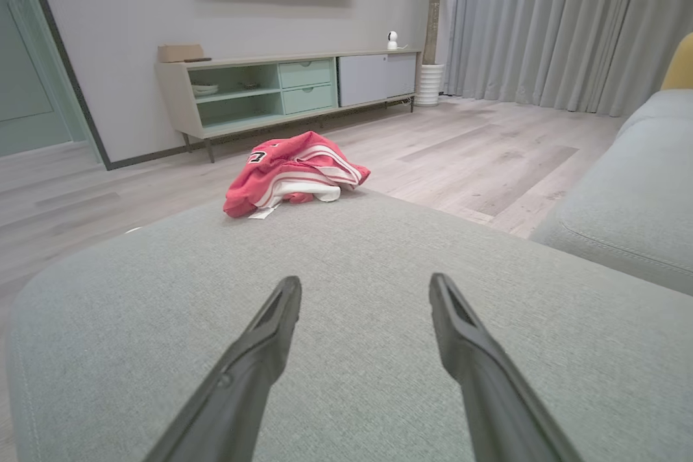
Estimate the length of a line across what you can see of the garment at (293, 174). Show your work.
Real size: about 9.6 cm
Endpoints: (287, 139), (298, 202)
Size in the image = sqrt((298 - 287)^2 + (202 - 139)^2) = 64 px
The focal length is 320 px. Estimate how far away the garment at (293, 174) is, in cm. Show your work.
Distance = focal length * real size / size in the image = 320 * 9.6 / 64 = 48.0 cm
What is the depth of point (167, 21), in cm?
172.8
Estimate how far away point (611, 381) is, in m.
0.208
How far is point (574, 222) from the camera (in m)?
0.497
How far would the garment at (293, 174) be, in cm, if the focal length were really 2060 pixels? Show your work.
Distance = focal length * real size / size in the image = 2060 * 9.6 / 64 = 309.0 cm
